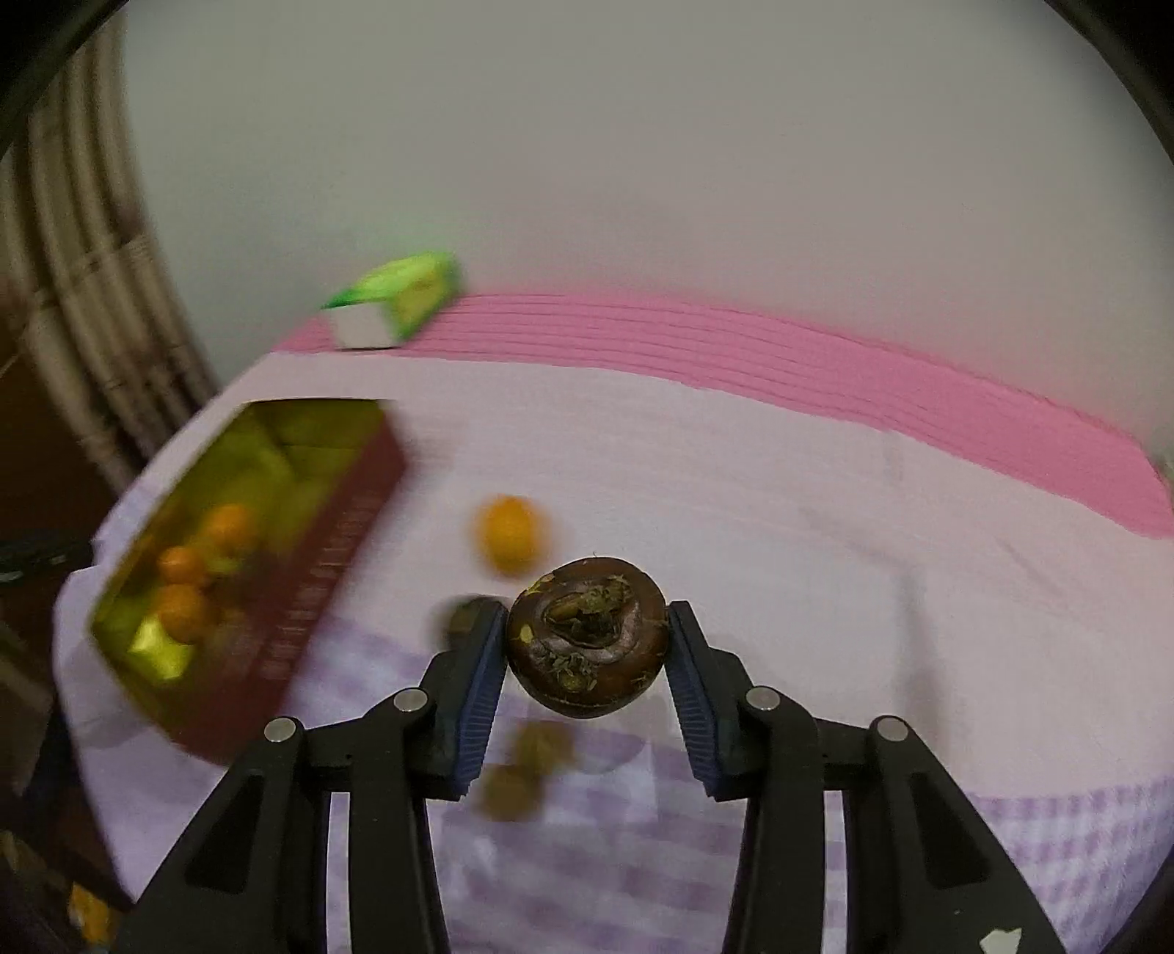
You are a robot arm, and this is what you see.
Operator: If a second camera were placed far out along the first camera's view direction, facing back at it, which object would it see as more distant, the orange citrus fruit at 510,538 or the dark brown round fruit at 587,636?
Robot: the dark brown round fruit
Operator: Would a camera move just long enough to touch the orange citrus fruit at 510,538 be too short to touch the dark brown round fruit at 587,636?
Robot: no
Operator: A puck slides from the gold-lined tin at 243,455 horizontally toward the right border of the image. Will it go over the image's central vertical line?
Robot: yes
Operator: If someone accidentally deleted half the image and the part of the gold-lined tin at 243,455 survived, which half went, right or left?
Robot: right
